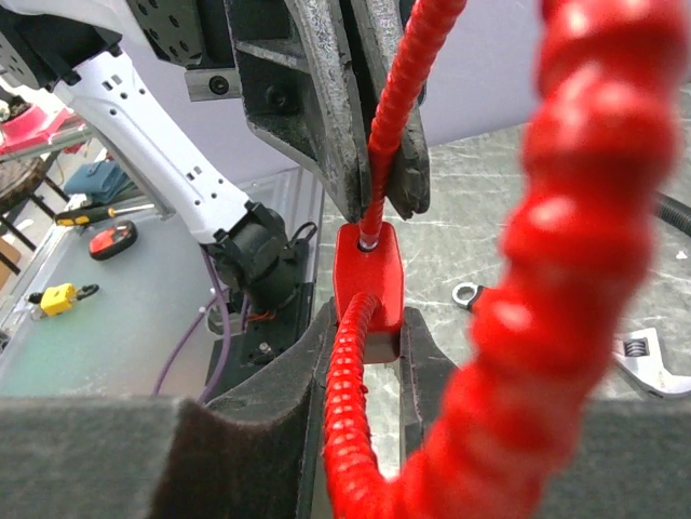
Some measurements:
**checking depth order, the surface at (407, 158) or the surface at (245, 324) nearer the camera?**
the surface at (407, 158)

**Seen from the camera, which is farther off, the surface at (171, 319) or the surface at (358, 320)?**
the surface at (171, 319)

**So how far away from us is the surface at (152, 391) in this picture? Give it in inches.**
23.8 inches

